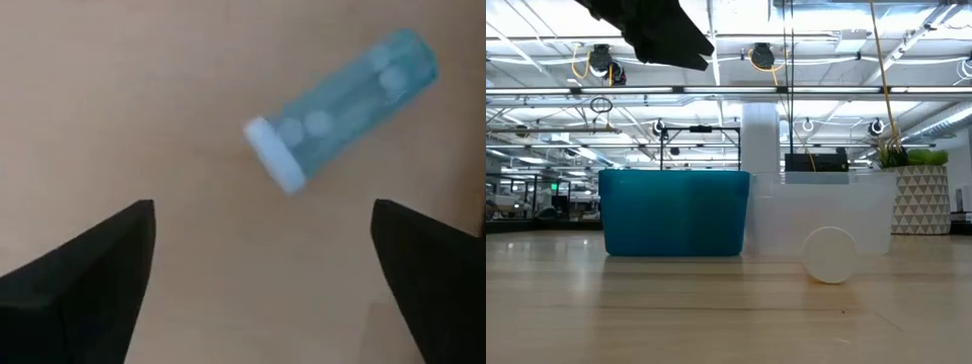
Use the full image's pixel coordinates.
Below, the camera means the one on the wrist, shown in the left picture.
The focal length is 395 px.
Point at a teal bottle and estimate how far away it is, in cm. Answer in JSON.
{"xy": [345, 106], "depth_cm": 14.1}
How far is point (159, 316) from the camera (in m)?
0.149
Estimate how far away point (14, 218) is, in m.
0.143
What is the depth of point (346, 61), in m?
0.144
